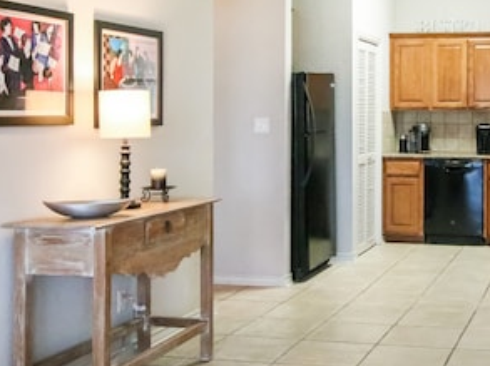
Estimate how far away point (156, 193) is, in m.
4.30
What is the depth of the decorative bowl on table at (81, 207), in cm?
360.5
